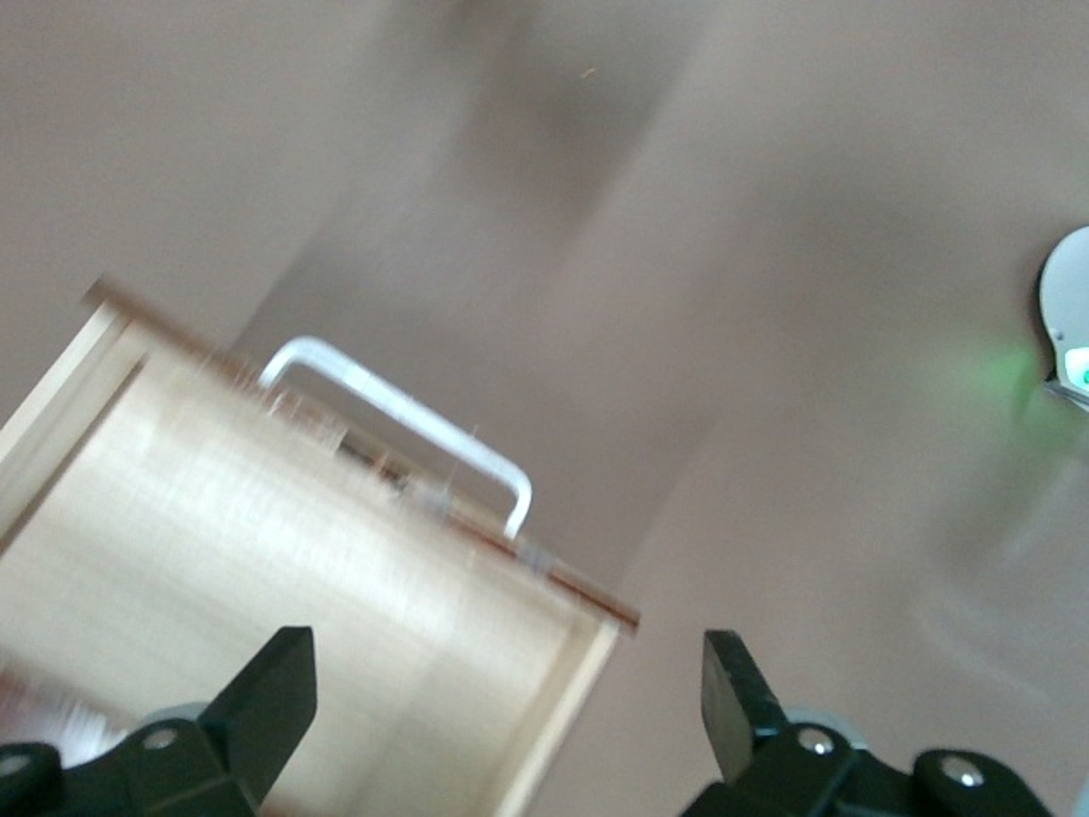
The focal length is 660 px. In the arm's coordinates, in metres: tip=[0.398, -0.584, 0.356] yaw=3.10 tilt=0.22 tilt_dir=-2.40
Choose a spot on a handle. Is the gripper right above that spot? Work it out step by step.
Handle: at (312, 353)
Where the gripper would land: (466, 527)
Error right in the image ≈ -0.117 m
Error up in the image ≈ 0.137 m
Image right, in the arm's axes = (cos(yaw), sin(yaw)) = (cos(3.10), sin(3.10)) = (-0.999, 0.042)
Image up, in the arm's axes = (-sin(yaw), cos(yaw)) = (-0.042, -0.999)
Move = error right × image right + error up × image up = -0.117 × (-0.999, 0.042) + 0.137 × (-0.042, -0.999) = (0.111, -0.142) m
Target = tip + move = (0.398, -0.584) + (0.111, -0.142) = (0.509, -0.726) m
Distance to move = √(0.111² + (-0.142)²) = 0.180 m
Lined up (within 0.02 m)? 0.180 ≥ 0.02, so no
